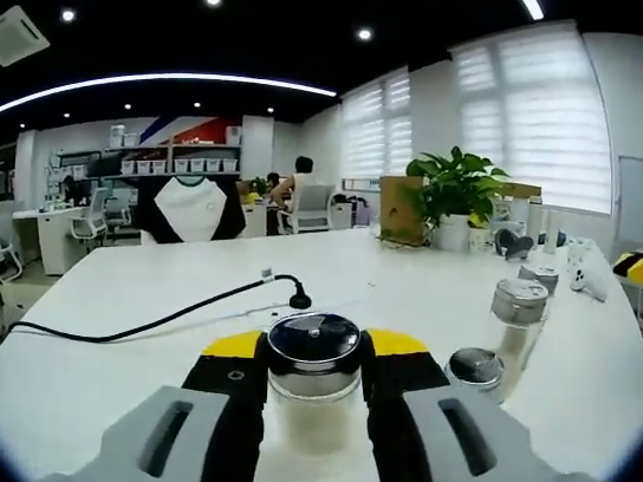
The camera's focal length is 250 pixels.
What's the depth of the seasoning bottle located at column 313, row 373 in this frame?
88mm
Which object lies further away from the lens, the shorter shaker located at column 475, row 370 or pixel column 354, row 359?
the shorter shaker located at column 475, row 370
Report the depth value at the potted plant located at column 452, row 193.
740mm
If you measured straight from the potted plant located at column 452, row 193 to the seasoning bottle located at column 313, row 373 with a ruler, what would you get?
814mm
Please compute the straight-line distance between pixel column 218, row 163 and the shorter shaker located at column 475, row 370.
4955mm
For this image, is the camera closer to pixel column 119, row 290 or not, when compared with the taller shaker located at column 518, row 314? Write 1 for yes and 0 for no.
0
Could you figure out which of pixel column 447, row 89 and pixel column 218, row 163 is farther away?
pixel column 218, row 163
